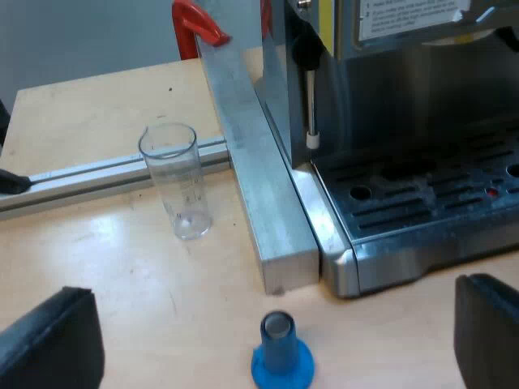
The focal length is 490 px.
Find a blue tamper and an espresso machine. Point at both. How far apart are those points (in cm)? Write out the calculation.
Blue tamper: at (281, 365), depth ≈ 37.0 cm
Espresso machine: at (390, 96), depth ≈ 46.4 cm
Difference across the image ≈ 24.6 cm
Depth difference = 46.4 - 37.0 = 9.4 cm
Distance = √(difference across the image² + depth difference²) = √(24.6² + 9.4²) = 26.3 cm
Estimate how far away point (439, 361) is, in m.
0.398
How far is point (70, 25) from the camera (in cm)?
101.3
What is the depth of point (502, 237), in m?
0.433
